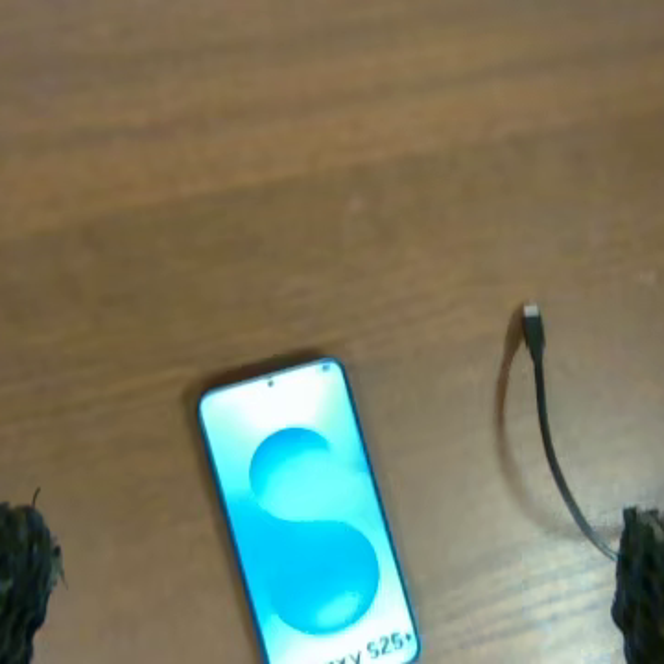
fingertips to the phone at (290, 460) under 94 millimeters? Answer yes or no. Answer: no
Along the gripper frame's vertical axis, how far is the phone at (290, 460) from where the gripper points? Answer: down by 114 millimeters
